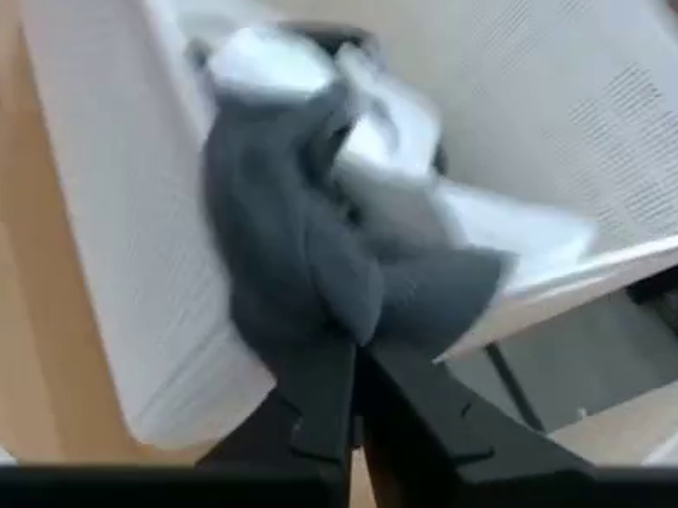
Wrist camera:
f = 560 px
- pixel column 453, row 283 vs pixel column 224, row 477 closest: pixel column 224, row 477
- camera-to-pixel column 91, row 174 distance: 23.8 cm
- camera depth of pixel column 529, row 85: 37.6 cm
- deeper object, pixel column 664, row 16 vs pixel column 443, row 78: pixel column 443, row 78
